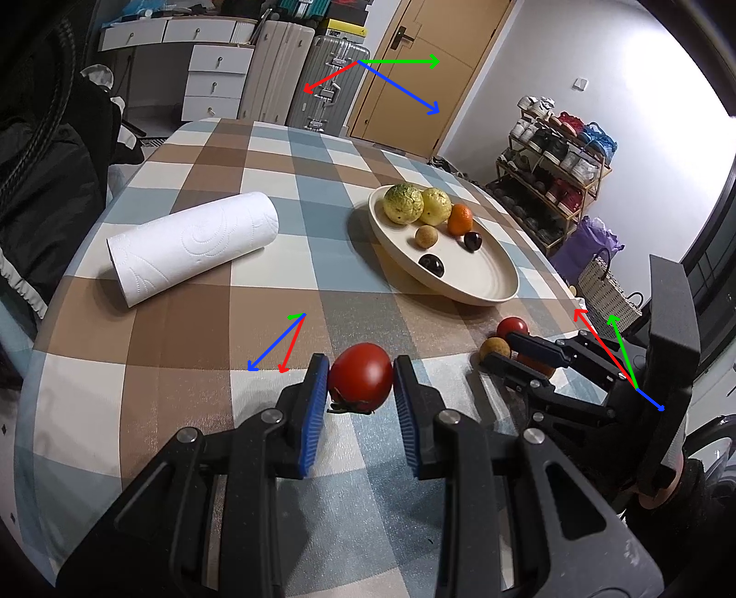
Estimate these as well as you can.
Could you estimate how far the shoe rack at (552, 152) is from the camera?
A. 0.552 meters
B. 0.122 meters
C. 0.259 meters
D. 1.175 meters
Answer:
D
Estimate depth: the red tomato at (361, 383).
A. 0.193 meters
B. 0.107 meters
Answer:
B
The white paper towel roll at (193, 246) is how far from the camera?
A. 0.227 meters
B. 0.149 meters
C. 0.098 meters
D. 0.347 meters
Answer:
B
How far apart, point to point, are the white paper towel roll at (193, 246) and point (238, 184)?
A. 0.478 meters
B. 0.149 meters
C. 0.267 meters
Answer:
B
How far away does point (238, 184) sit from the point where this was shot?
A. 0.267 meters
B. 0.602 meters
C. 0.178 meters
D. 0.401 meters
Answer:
A
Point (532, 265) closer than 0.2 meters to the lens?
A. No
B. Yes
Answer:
A
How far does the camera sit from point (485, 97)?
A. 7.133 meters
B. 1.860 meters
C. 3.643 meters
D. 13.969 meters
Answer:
B
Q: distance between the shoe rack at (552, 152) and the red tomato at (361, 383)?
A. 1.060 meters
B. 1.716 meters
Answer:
B
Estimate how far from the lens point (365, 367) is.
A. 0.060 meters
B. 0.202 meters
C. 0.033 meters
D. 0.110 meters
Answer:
D
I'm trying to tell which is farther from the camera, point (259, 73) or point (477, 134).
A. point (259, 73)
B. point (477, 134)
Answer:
B
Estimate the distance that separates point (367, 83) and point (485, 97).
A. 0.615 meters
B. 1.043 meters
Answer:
B
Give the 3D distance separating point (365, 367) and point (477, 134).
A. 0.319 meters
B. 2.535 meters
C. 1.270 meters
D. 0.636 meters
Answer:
B
